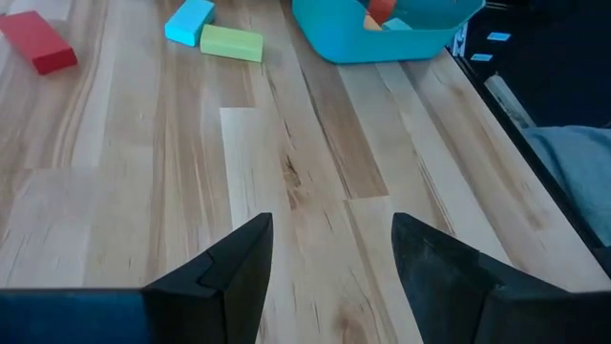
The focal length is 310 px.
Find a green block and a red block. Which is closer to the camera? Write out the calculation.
Green block: at (225, 42), depth ≈ 30.5 cm
Red block: at (31, 33), depth ≈ 25.5 cm
Depths: 25.5 < 30.5
Answer: red block
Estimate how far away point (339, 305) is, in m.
0.206
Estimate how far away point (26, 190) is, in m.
0.199
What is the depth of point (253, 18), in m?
0.364
